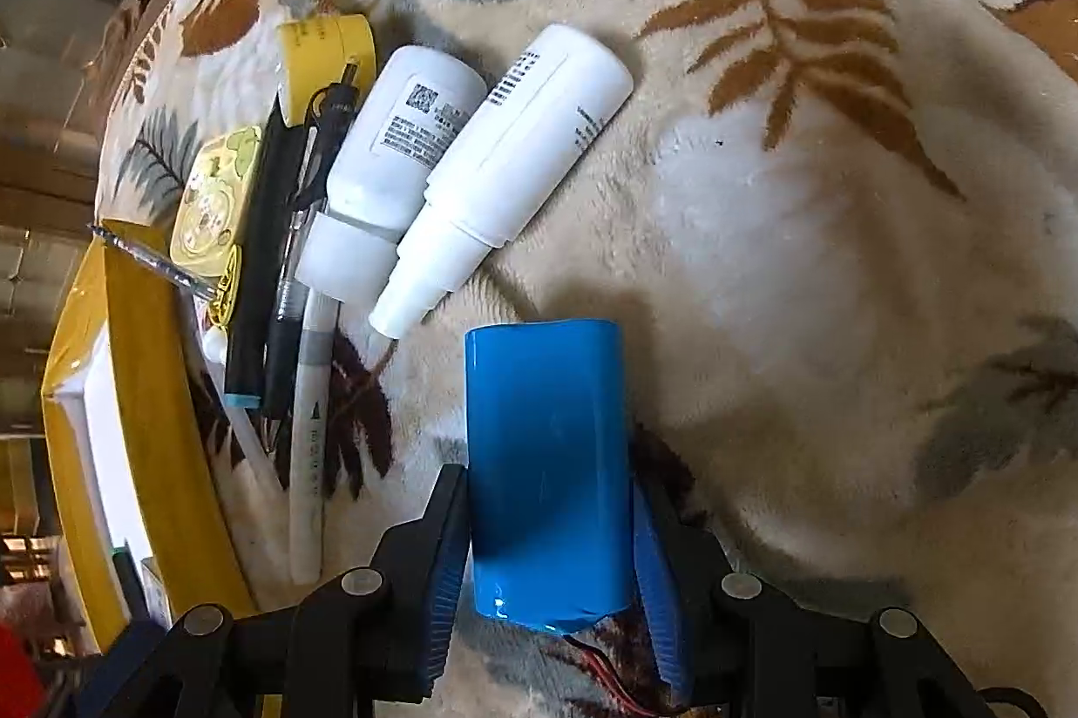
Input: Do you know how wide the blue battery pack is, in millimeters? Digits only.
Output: 35
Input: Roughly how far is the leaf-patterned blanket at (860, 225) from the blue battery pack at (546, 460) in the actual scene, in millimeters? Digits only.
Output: 88
